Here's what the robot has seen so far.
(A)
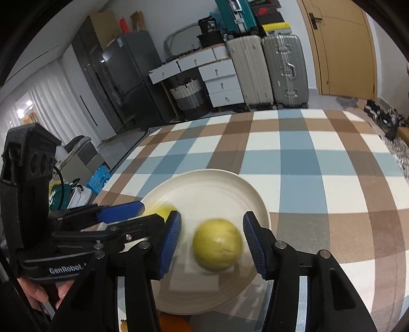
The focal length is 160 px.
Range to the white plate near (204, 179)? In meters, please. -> 0.24 m from the camera.
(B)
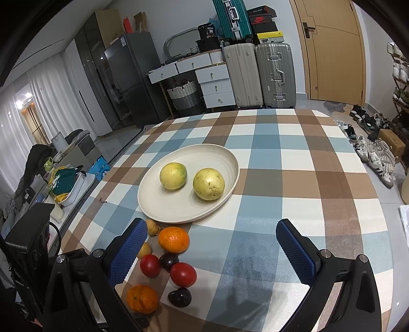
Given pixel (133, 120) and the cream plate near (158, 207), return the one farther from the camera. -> Pixel (133, 120), by depth.
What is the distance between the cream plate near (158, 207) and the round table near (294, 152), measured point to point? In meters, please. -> ~0.29 m
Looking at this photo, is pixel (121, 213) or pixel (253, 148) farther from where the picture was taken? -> Pixel (253, 148) sits farther back.
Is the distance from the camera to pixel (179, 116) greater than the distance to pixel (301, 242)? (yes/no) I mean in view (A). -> yes
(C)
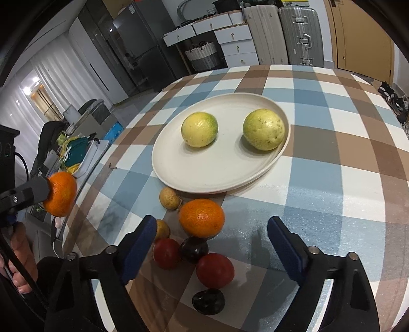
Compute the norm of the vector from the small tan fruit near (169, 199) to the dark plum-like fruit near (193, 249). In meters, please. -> I get 0.06 m.
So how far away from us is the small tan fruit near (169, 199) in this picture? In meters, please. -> Approximately 0.17 m.
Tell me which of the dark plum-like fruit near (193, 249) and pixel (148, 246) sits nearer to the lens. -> Pixel (148, 246) is closest.
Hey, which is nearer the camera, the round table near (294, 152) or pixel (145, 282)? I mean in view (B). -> Going with pixel (145, 282).
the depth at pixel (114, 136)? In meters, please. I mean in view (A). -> Approximately 3.19 m.
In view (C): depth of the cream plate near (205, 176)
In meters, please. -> That's 0.19 m.
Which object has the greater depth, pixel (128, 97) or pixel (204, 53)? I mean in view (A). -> Pixel (128, 97), it's more distant.
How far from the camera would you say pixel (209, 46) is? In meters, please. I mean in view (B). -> Close to 1.32 m.
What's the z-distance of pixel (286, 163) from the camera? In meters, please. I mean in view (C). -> Close to 0.17 m.
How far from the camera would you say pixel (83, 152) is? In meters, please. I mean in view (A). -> About 1.41 m from the camera.
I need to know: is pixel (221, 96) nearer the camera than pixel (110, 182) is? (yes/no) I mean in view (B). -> no
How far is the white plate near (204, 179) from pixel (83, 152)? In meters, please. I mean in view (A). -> They're about 1.95 m apart.
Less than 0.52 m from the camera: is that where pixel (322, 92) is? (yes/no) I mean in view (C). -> yes
